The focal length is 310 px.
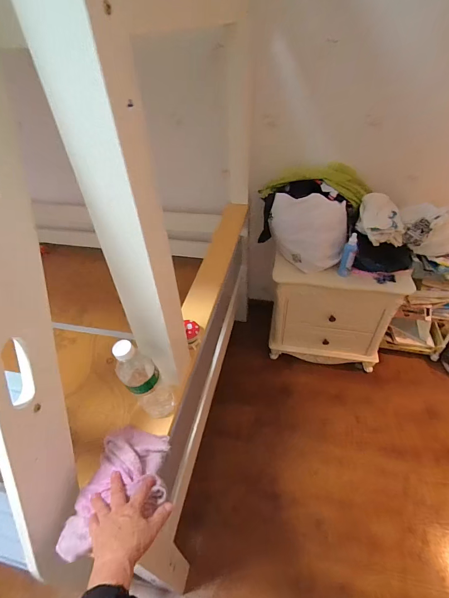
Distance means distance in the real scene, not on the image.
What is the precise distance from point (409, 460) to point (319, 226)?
3.320ft

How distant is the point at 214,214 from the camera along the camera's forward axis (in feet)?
4.707

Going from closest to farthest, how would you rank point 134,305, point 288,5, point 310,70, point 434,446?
1. point 134,305
2. point 288,5
3. point 310,70
4. point 434,446

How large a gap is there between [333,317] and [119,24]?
132.6 centimetres

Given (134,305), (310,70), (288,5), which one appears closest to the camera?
(134,305)

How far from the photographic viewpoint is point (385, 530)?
43.09 inches

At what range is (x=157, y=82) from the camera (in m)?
1.138

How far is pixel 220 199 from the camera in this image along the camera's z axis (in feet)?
4.561

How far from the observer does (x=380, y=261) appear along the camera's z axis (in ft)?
3.914

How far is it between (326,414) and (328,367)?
245mm

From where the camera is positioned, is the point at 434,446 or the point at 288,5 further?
the point at 434,446

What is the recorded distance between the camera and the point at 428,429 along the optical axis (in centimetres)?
133.4

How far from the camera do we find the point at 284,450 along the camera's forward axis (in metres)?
1.282

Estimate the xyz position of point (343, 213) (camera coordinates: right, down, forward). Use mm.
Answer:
(455, -327, 1183)

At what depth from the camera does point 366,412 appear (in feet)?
4.547

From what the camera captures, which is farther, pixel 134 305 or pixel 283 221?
pixel 283 221

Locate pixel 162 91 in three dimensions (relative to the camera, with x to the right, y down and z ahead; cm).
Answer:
(-23.2, -77.8, 115.7)

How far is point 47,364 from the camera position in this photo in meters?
0.476

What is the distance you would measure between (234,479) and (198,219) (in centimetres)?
112.6

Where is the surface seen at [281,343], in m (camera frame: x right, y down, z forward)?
(0.277, 0.220, 1.514)

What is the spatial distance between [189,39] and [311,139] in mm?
602

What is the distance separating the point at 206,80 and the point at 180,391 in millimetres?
1093

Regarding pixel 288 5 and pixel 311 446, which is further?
pixel 311 446
